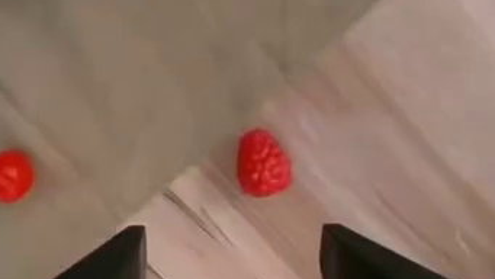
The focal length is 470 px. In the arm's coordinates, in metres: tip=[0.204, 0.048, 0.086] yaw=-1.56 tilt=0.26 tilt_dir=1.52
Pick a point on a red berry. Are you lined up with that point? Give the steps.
Red berry: pixel (264, 164)
Spot straight below the gripper: (280, 128)
Gap right in the picture ≈ -0.004 m
Gap up in the picture ≈ -0.011 m
Picture right, in the arm's axes = (cos(yaw), sin(yaw)) = (cos(-1.56), sin(-1.56)) = (0.011, -1.000)
Picture up, in the arm's axes = (-sin(yaw), cos(yaw)) = (1.000, 0.011)
Move = gap right × picture right + gap up × picture up = -0.004 × (0.011, -1.000) + (-0.011) × (1.000, 0.011) = (-0.011, 0.004) m
New position = tip + move = (0.204, 0.048) + (-0.011, 0.004) = (0.193, 0.052) m
Distance to move = √((-0.011)² + 0.004²) = 0.012 m
Lined up (within 0.02 m)? 0.012 < 0.02, so yes
